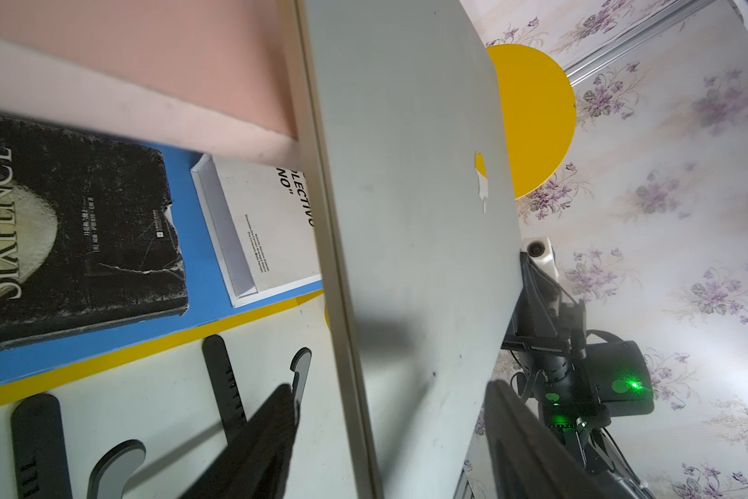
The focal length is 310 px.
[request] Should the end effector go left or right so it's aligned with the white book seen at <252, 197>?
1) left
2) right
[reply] 1)
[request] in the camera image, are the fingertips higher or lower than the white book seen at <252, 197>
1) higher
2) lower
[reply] 2)
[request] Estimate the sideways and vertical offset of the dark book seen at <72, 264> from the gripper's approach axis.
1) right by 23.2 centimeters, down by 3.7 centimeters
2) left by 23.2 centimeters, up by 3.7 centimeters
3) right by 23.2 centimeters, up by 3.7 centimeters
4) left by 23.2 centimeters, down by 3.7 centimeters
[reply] 4)
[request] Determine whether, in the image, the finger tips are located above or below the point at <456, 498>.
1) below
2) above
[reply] 2)
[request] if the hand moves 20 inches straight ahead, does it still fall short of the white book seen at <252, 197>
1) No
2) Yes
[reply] 1)
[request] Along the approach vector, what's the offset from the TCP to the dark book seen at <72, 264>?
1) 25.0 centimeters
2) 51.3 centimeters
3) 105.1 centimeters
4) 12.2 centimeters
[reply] 4)
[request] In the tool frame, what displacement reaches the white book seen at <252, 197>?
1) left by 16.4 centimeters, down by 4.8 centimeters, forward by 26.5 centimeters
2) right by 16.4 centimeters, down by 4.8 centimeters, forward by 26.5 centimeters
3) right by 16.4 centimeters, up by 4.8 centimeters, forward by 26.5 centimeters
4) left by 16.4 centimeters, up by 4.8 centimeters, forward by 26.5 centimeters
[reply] 1)
